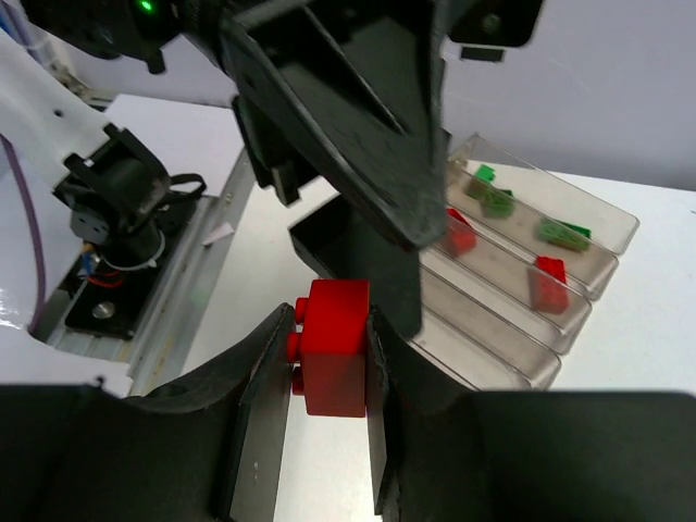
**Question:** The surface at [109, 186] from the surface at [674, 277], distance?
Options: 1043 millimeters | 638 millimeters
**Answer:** 638 millimeters

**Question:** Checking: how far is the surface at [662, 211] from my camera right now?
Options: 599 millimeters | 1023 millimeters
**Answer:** 599 millimeters

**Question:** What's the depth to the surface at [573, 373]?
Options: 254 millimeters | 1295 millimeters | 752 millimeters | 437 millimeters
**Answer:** 437 millimeters

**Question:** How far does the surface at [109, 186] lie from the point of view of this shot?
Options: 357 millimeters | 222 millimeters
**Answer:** 357 millimeters

